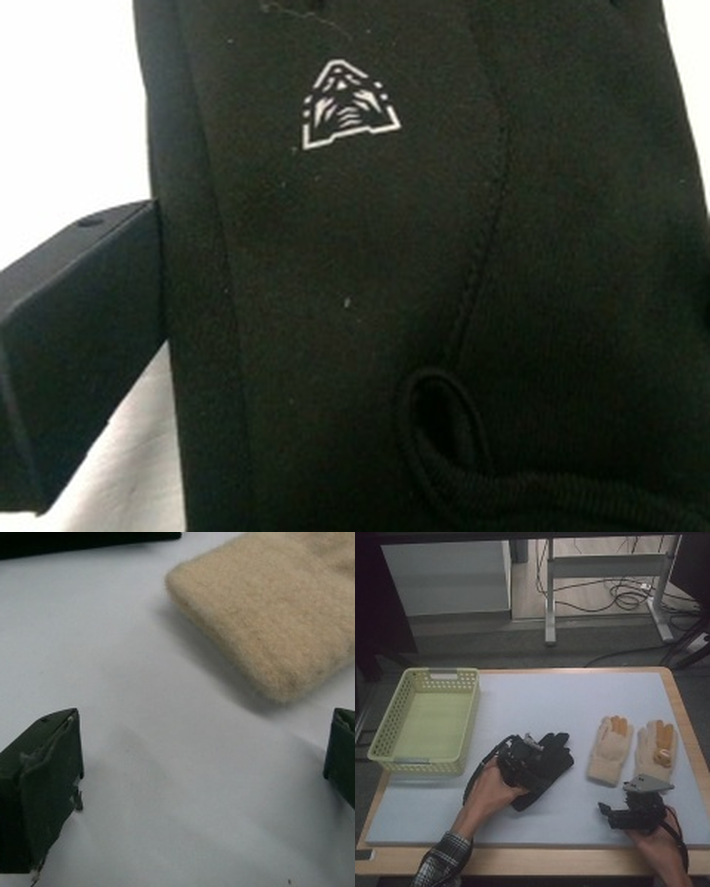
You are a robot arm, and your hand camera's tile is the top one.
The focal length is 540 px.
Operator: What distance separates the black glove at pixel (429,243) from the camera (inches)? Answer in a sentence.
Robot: The distance from the camera to the black glove at pixel (429,243) is 4 in.
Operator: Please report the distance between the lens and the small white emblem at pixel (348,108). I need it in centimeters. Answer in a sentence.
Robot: The z-distance from the camera to the small white emblem at pixel (348,108) is 10 cm.
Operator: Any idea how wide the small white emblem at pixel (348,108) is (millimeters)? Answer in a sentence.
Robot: The physical width of the small white emblem at pixel (348,108) comes out to 15 mm.
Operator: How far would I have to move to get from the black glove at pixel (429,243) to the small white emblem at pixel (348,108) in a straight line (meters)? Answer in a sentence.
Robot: The small white emblem at pixel (348,108) lies at a distance from the black glove at pixel (429,243) of about 0.03 m.
